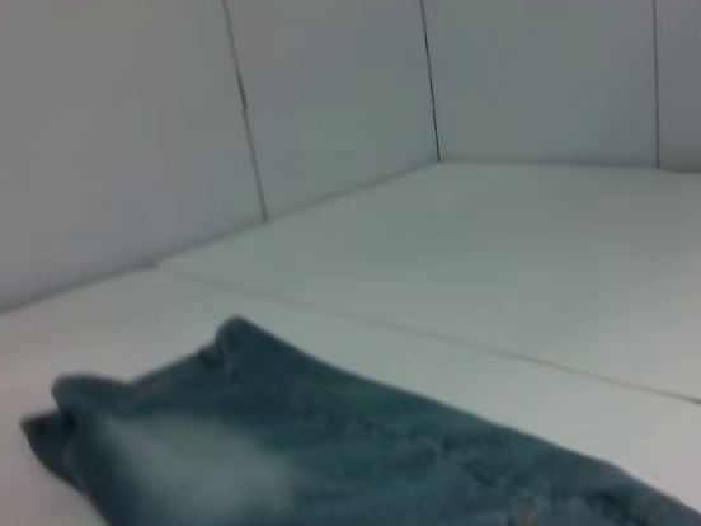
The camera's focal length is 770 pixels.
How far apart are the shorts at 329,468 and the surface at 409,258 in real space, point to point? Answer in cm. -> The distance is about 43.8 cm.
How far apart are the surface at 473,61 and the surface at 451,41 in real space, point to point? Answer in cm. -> The distance is about 4.9 cm.
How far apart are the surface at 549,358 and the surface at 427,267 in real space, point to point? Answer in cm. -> The distance is about 26.5 cm.
